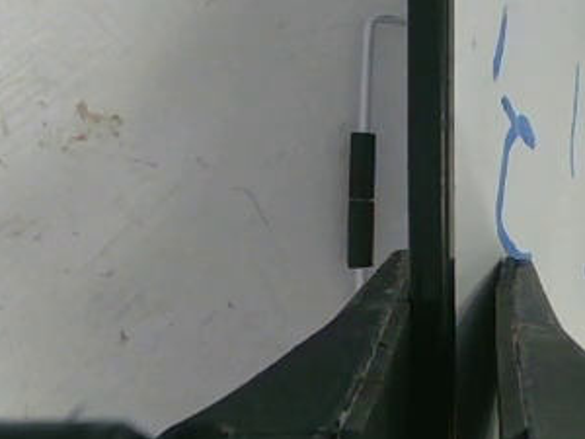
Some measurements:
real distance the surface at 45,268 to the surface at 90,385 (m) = 0.043
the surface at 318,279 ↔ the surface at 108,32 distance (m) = 0.117
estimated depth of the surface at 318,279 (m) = 0.335
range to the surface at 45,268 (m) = 0.304
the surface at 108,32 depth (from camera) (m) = 0.305
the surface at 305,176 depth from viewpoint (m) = 0.331
